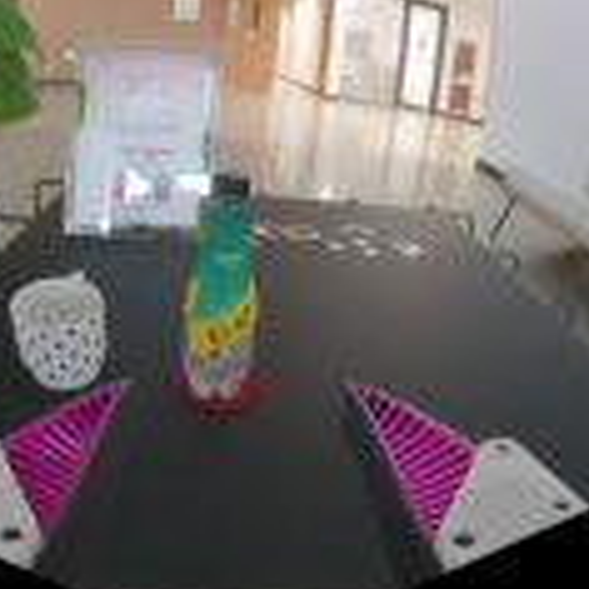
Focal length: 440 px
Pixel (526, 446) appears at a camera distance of 0.387 meters.
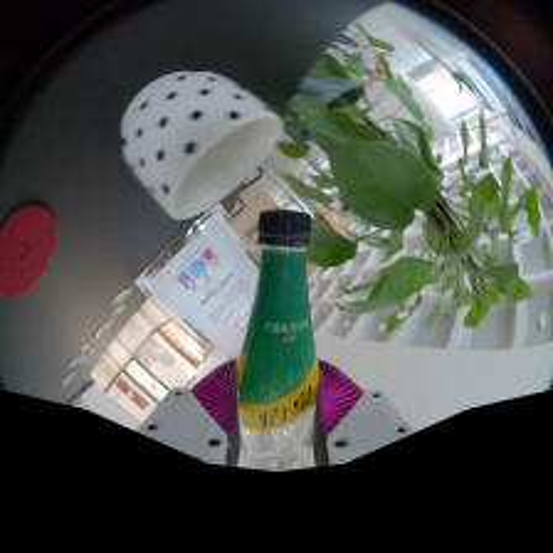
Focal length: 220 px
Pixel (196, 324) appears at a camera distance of 0.456 meters.
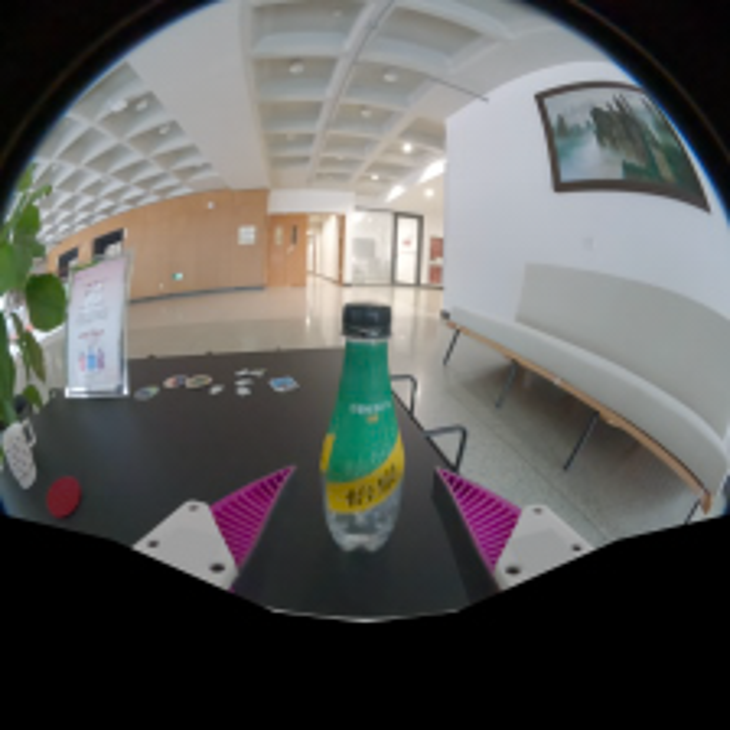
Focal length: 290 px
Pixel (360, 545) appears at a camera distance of 0.215 meters.
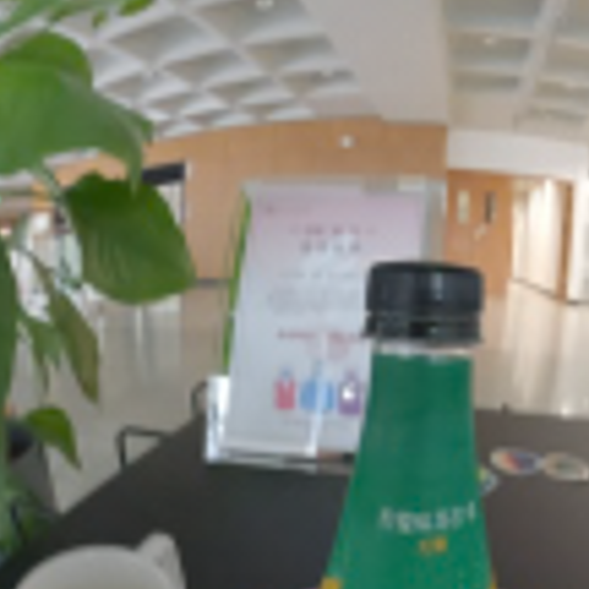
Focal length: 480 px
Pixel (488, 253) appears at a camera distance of 7.189 meters.
